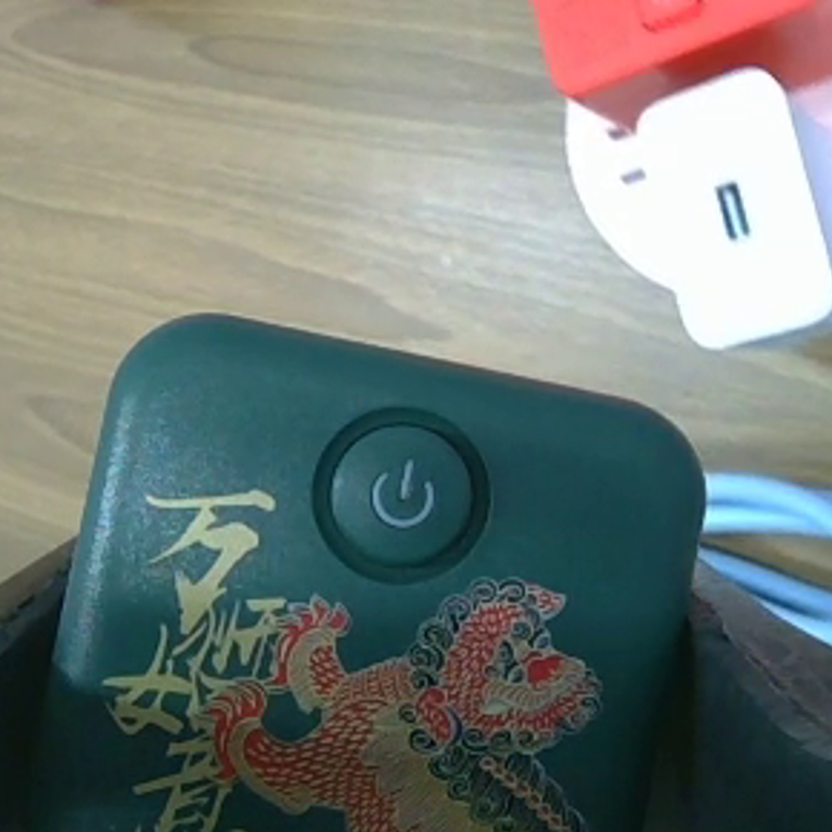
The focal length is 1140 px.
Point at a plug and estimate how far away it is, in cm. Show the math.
Location: (741, 167)
Edges: (716, 82), (785, 343)
Span in the image = sqrt((785 - 716)^2 + (343 - 82)^2) = 270 px
Actual span ≈ 5.6 cm
Depth = focal length * actual span / span in the image = 1140 * 5.6 / 270 = 23.6 cm
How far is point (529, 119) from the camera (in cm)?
35.0
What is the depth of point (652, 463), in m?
0.107
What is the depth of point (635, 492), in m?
0.106
